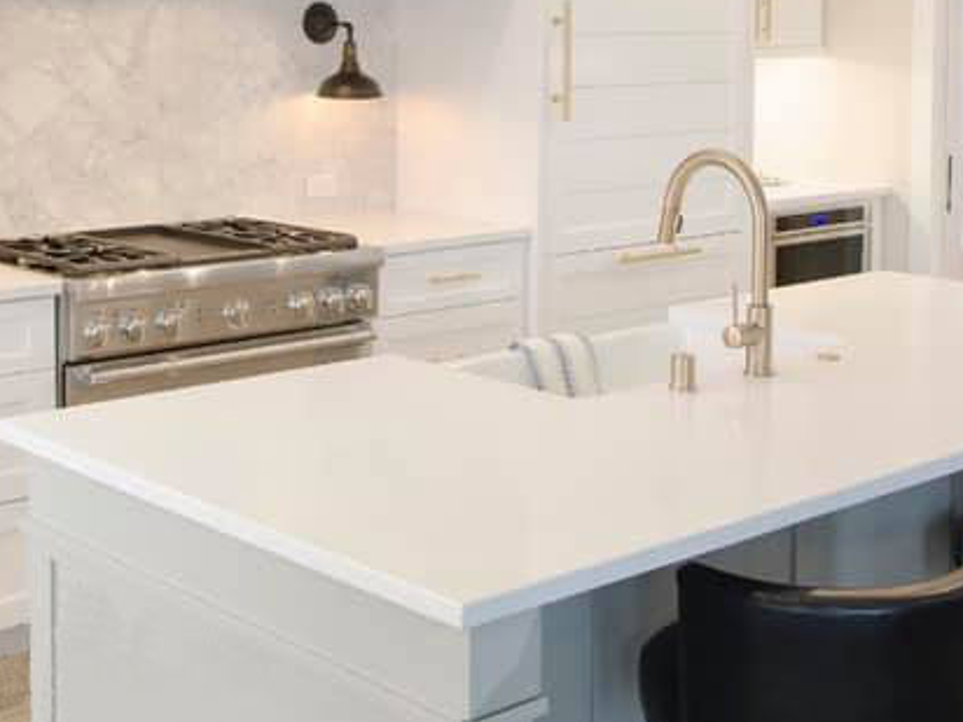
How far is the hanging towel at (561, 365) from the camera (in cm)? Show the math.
Edge pixels: (510, 351), (596, 351)
True span: about 13.8 cm
Apparent span = 596 - 510 = 86 px
Focal length: about 1670 px
Depth = focal length * true span / apparent span = 1670 * 13.8 / 86 = 268.0 cm
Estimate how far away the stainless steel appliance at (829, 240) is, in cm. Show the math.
Edge pixels: (774, 245), (870, 245)
True span: about 30.0 cm
Apparent span = 870 - 774 = 96 px
Depth = focal length * true span / apparent span = 1670 * 30.0 / 96 = 521.9 cm
